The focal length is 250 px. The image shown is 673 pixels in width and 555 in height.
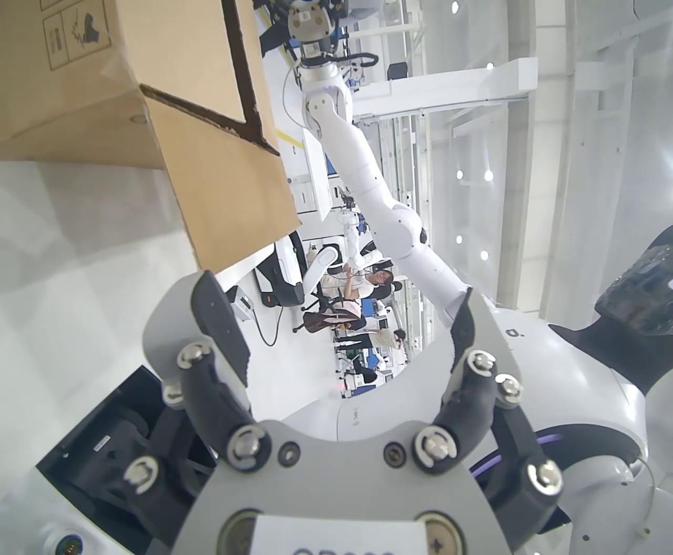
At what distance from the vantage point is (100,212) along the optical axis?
0.263m

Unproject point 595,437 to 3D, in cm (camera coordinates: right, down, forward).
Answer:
(28.5, 18.2, 25.5)

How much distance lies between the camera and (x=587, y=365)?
327mm

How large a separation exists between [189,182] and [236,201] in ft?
0.208

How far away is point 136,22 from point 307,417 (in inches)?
22.28

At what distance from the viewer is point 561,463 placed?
0.868ft

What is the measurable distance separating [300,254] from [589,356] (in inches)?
84.47

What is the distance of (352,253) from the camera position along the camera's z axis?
6.454 ft

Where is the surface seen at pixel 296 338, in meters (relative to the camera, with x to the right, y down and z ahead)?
(-0.554, 0.735, 3.015)

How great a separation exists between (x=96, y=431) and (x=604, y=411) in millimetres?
978

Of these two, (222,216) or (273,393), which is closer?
(222,216)

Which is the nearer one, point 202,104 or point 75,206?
point 202,104

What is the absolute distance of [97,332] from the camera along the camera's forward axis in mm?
247

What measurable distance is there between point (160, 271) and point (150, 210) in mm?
84

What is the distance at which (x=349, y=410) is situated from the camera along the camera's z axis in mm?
483

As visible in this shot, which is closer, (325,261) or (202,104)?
(202,104)

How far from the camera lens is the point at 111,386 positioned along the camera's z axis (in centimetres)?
25.3

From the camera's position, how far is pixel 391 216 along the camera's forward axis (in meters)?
0.520

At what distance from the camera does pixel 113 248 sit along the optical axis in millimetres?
275

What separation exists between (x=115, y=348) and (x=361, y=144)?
50.9 centimetres

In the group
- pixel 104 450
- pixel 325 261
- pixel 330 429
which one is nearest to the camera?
pixel 330 429

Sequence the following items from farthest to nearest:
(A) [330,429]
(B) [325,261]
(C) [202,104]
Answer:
(B) [325,261]
(A) [330,429]
(C) [202,104]

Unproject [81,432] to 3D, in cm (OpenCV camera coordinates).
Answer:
(-60.9, 36.0, 52.9)
